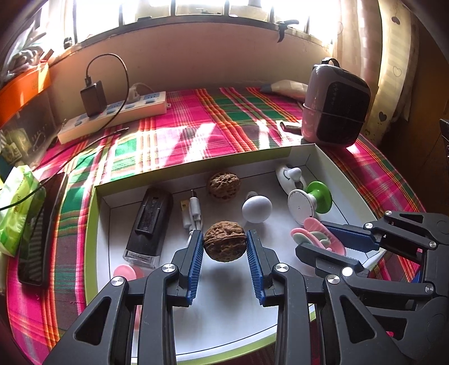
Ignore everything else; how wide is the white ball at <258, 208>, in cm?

Probably around 2.6 centimeters.

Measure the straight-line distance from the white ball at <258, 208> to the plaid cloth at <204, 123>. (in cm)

roughly 18.4 centimeters

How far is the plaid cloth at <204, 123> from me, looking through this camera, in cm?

About 26.2 centimeters.

